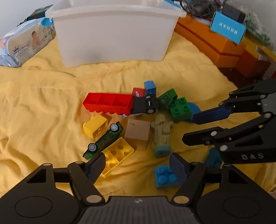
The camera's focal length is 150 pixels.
[request] how far apart the black toy car seen at (144, 106) and the long red brick seen at (107, 103)
[reply] 5.5 cm.
[request] Under 10 cm from the camera, the long red brick seen at (107, 103)? Yes or no?
[reply] No.
[request] How far back from the lens is the green brick seen at (180, 109)?
[reply] 22.5 cm.
[request] If I'm looking through this camera, how far away is the white plastic bin seen at (113, 28)?
[reply] 24.7 cm.
[request] Please compute the straight-line distance between the green brick seen at (180, 109) and the green toy car seen at (104, 140).
[reply] 12.4 cm.
